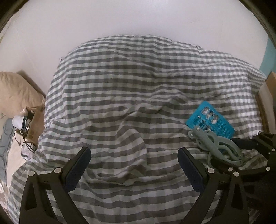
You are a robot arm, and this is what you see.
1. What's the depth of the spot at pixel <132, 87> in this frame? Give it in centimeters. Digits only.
20.3
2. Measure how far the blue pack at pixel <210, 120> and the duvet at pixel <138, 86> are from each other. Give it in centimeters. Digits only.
15.5
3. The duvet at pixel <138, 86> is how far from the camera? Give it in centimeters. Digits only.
20.5
